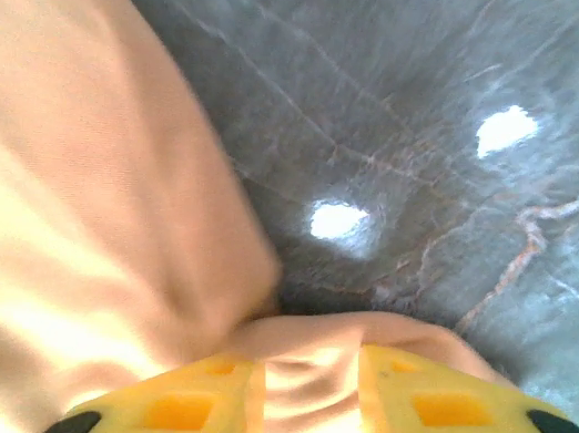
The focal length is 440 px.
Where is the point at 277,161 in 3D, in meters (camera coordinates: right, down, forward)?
(-0.002, -0.011, 0.083)

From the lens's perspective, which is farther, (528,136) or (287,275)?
(287,275)

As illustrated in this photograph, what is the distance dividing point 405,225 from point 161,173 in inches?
1.91

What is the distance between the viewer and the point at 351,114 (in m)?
0.076

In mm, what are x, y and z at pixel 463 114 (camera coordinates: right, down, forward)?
(30, -18, 73)

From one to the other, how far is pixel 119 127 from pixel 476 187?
0.066 m

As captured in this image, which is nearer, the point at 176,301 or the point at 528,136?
the point at 528,136

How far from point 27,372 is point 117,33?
0.087 meters

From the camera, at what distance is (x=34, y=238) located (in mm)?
90

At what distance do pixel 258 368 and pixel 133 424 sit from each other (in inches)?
1.05

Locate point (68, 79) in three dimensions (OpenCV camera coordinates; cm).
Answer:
(-3.7, -2.3, 7.3)

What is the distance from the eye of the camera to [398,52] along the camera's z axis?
0.069 m

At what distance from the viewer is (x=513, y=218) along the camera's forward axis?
83 mm

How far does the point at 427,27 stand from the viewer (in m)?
0.066

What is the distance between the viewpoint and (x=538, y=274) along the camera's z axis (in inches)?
3.51

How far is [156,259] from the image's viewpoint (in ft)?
0.292

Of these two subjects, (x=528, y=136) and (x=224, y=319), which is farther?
(x=224, y=319)

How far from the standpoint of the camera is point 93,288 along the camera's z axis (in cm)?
9.4

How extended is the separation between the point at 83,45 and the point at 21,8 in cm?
1.0

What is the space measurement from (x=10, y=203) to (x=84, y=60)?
1.35 inches

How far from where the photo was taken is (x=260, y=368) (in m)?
0.086
